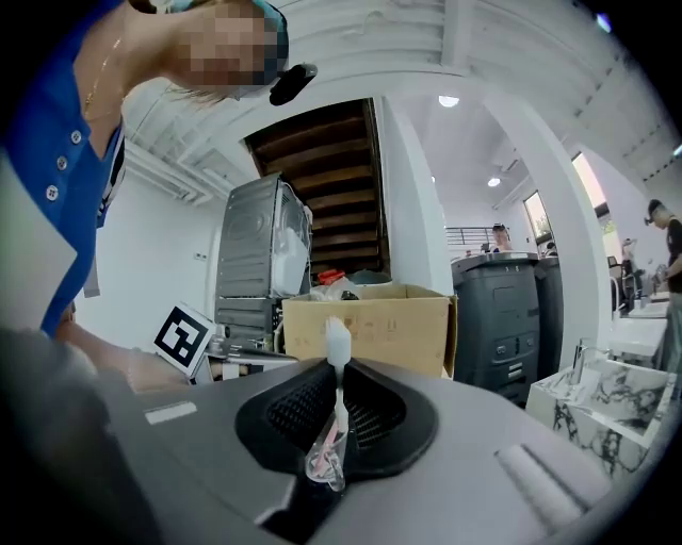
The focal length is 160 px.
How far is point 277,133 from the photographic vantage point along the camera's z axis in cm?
130.7

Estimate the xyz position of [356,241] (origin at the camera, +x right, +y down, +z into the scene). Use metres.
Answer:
(0.210, -0.465, 2.209)

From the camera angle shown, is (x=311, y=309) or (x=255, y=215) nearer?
(x=311, y=309)

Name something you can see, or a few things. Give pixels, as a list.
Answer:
- toothbrush [334, 346]

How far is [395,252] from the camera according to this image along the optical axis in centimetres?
176.4

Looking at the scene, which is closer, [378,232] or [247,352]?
[247,352]

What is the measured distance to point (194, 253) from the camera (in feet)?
6.239

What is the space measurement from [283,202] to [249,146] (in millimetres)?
1082

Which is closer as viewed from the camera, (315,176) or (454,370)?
(454,370)

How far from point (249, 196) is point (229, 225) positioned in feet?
0.828

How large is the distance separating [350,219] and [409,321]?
1.808 metres

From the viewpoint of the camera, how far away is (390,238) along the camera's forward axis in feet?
7.308

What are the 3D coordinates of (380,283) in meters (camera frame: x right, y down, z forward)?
(0.347, 0.082, 1.388)

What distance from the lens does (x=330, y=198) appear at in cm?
183.9

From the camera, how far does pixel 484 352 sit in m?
0.612

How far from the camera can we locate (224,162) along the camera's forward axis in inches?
59.21

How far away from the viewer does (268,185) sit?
3.172ft

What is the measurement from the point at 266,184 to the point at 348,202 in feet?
3.432
